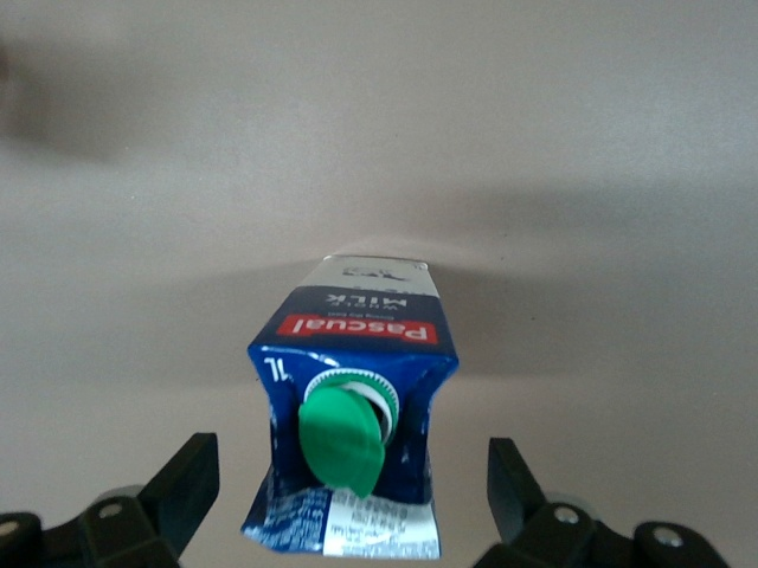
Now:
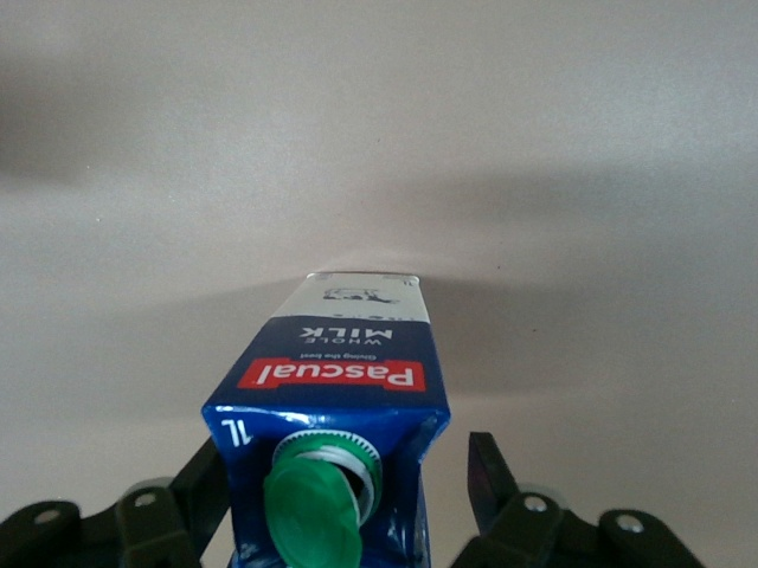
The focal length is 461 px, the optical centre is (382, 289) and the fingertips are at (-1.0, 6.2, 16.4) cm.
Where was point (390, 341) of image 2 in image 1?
[405, 308]
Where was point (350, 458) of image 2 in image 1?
[373, 393]
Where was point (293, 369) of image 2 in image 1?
[322, 323]
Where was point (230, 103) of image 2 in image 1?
[261, 95]
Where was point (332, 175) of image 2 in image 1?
[352, 166]
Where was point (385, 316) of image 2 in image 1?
[399, 290]
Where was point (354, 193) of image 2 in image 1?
[371, 183]
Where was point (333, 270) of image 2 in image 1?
[348, 254]
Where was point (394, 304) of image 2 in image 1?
[407, 282]
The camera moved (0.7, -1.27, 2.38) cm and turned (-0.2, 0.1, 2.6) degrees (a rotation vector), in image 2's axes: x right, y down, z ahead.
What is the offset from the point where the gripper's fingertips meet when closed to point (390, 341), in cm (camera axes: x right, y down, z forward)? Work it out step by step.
Match in image 1: (405, 308)
Lens distortion: small
Corrected for the turn = (405, 308) rotated by (0.2, -0.1, -2.6) degrees = (405, 305)
Shift in y = 305 − 341 = -36 px
Pixels from centre = 305 − 289 = 16 px
Depth = (focal length × move down − pixels from centre × move ahead) ÷ shift = (461 × (-1.27) − 16 × 2.38) ÷ (-36) = (-585.47 − 38.08) ÷ (-36) = -623.55 ÷ (-36) = 17.3 cm
Right of the camera = (x − centre x) × depth ÷ focal length = (390 − 382) × 17.3 ÷ 461 = 0.3 cm
Down from the camera = (y − centre y) × depth ÷ focal length = (341 − 289) × 17.3 ÷ 461 = 2.0 cm
From the fingertips = (right, down, depth) − fingertips = (0.3, 2.0, 17.3) − (-1.0, 6.2, 16.4) = (1.3, -4.2, 0.9) cm
Would the fingertips close on that exact spot? no
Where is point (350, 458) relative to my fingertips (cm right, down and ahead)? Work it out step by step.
Match in image 1: (373, 393)
Lens distortion: small
Corrected for the turn = (373, 393) rotated by (0.2, -0.1, -2.6) degrees = (377, 392)
Shift in y = 392 − 458 = -66 px
Pixels from centre = 392 − 289 = 103 px
Depth = (focal length × move down − pixels from centre × move ahead) ÷ shift = (461 × (-1.27) − 103 × 2.38) ÷ (-66) = (-585.47 − 245.14) ÷ (-66) = -830.61 ÷ (-66) = 12.6 cm
Right of the camera = (x − centre x) × depth ÷ focal length = (350 − 382) × 12.6 ÷ 461 = -0.9 cm
Down from the camera = (y − centre y) × depth ÷ focal length = (458 − 289) × 12.6 ÷ 461 = 4.6 cm
From the fingertips = (right, down, depth) − fingertips = (-0.9, 4.6, 12.6) − (-1.0, 6.2, 16.4) = (0.1, -1.6, -3.8) cm
Would the fingertips close on that exact spot? no
